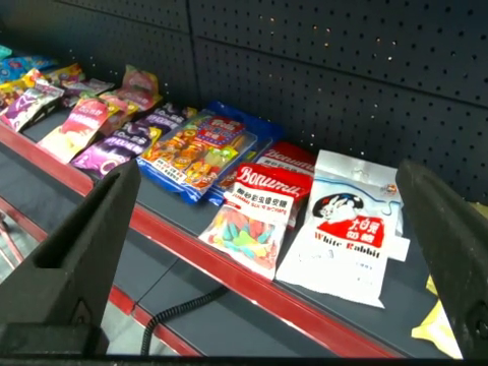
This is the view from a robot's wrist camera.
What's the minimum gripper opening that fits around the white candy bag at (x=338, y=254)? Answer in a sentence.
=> The breadth of the white candy bag at (x=338, y=254) is about 13.3cm.
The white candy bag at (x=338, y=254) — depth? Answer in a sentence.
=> In this image, the depth of the white candy bag at (x=338, y=254) is roughly 44.8cm.
